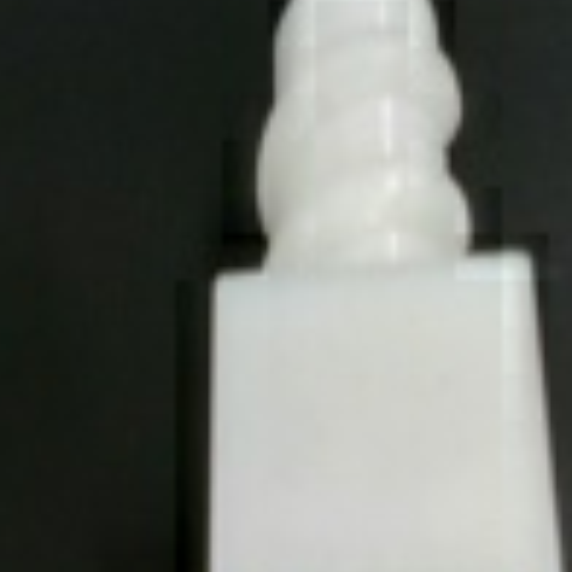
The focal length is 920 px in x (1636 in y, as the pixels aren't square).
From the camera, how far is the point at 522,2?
0.13 meters

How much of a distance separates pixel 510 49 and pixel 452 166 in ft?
0.05

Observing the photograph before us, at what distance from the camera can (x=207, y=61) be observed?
132mm

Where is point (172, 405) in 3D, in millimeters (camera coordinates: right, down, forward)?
(-14, 9, 118)

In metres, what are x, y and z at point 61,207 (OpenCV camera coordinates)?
(-0.030, -0.006, 0.126)

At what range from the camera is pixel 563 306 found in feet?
0.39

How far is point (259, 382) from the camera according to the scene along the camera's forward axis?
84mm

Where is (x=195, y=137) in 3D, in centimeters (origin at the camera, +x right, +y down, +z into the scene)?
(-1.3, -1.2, 12.9)

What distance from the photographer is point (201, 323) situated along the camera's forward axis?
12.1 cm

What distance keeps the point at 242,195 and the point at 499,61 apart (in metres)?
0.04

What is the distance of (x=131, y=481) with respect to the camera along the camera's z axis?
4.53 inches

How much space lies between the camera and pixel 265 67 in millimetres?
131

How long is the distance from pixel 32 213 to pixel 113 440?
0.02m

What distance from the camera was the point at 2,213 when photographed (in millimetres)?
127

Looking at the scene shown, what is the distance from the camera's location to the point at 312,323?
84 millimetres

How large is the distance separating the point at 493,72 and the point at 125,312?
0.05 meters
